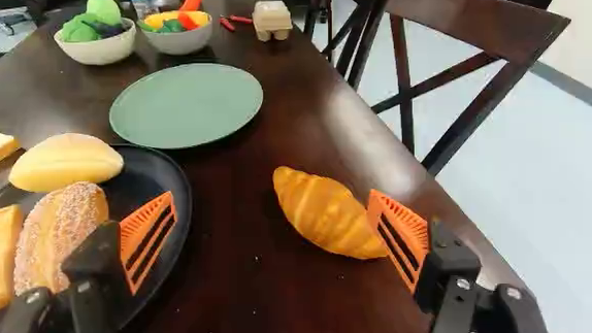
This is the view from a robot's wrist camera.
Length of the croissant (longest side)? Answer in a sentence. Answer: The physical length of the croissant comes to roughly 0.132m.
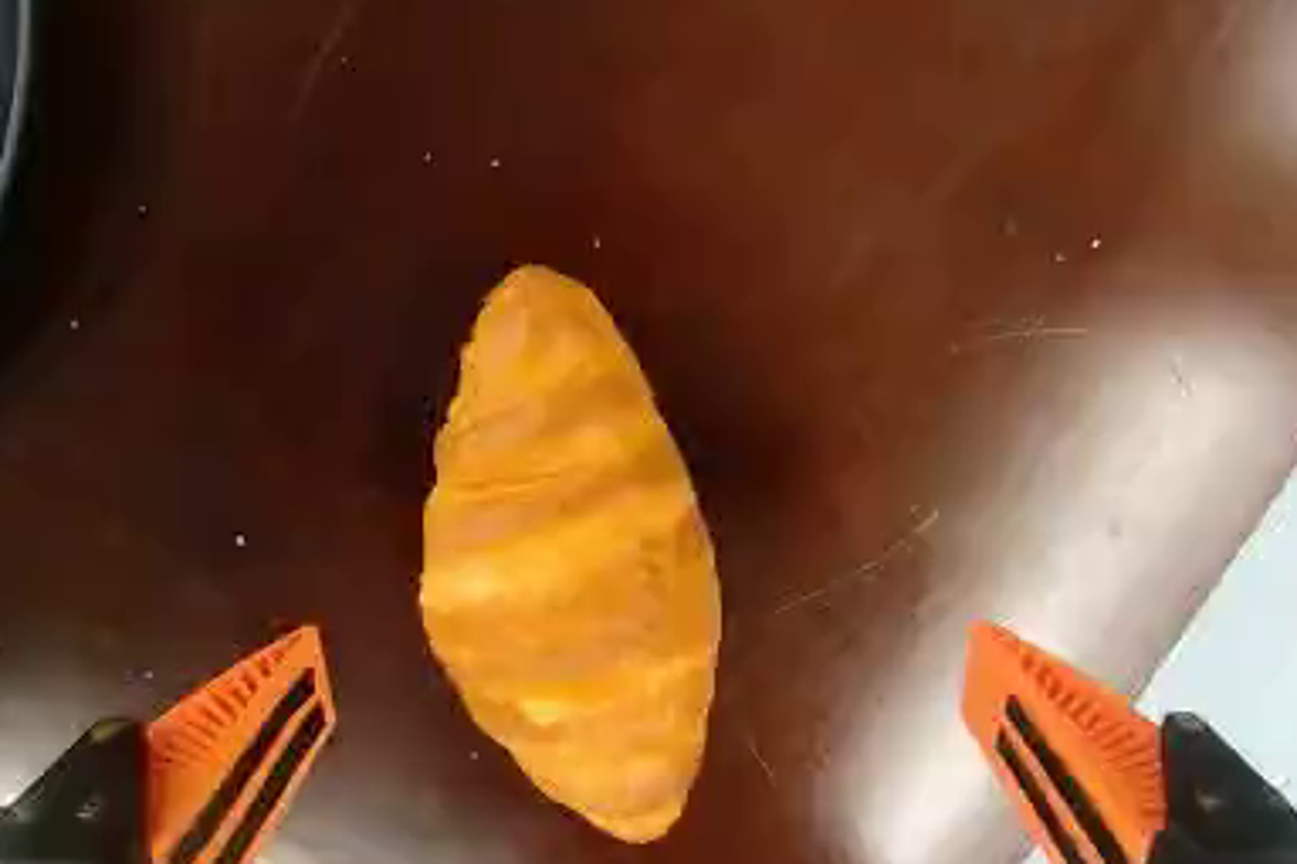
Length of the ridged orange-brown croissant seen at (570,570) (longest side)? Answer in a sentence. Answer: The physical length of the ridged orange-brown croissant seen at (570,570) comes to roughly 0.113m.
